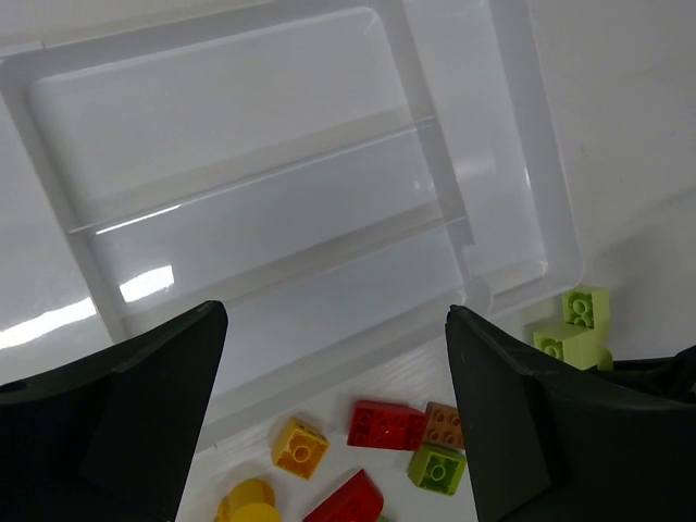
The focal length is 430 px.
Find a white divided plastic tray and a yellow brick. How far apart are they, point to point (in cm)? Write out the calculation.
White divided plastic tray: pixel (337, 169), depth: about 33.4 cm
Yellow brick: pixel (300, 446), depth: about 31.7 cm
Gap in the image plane: about 21.2 cm
Depth gap = 33.4 - 31.7 = 1.7 cm
Total distance = sqrt(gap in the image plane^2 + depth gap^2) = sqrt(21.2^2 + 1.7^2) = 21.3 cm
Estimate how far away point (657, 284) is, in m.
0.445
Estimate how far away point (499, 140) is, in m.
0.377
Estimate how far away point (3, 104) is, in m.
0.258
